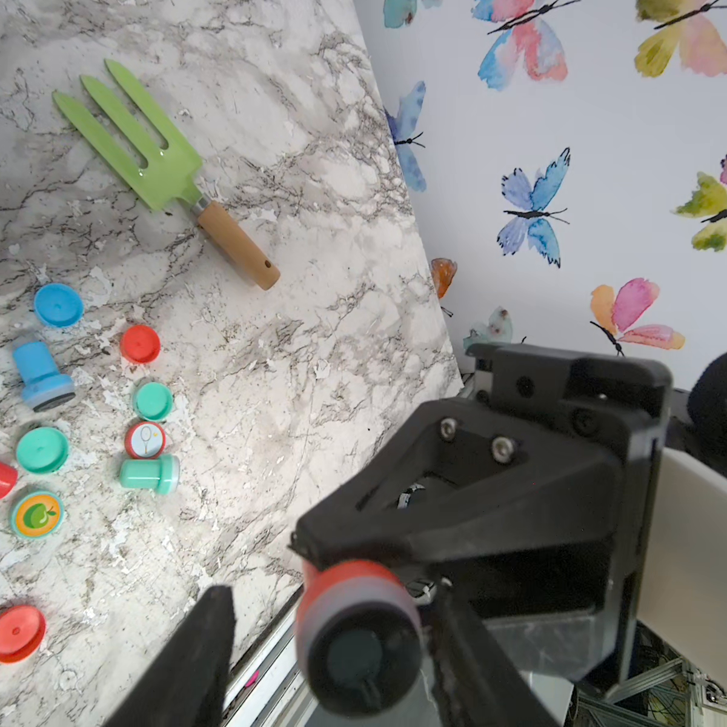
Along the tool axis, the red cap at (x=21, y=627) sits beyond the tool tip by 3.3 in.
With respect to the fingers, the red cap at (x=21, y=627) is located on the left.
